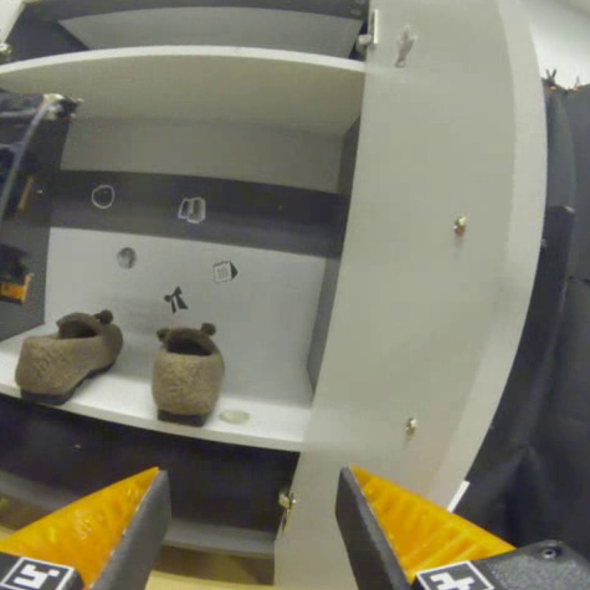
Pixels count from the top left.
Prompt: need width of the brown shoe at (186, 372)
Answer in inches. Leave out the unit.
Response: 2.9

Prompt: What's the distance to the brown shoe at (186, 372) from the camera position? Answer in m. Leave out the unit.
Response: 0.397

